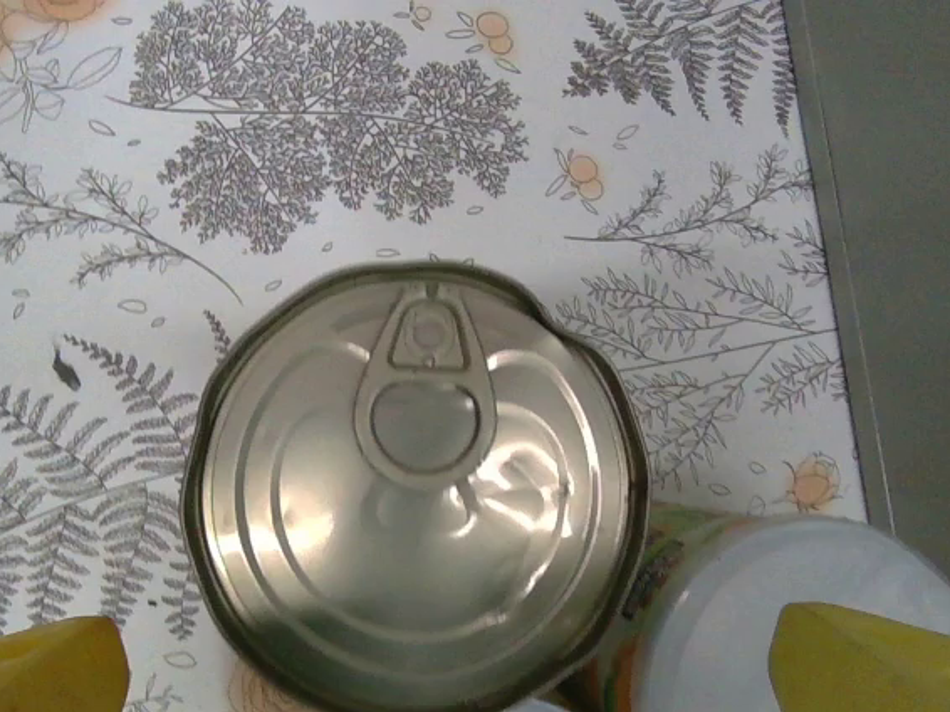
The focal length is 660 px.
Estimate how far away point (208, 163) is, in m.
0.21
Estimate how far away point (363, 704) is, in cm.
10.2
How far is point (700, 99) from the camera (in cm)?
23.2
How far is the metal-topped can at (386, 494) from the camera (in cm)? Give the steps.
Real size ≈ 7.4 cm
Endpoints: (183, 494), (647, 494)
Apparent size = 647 − 183 = 464 px
Distance from the camera = focal length × real size / apparent size = 660 × 7.4 / 464 = 10.5 cm
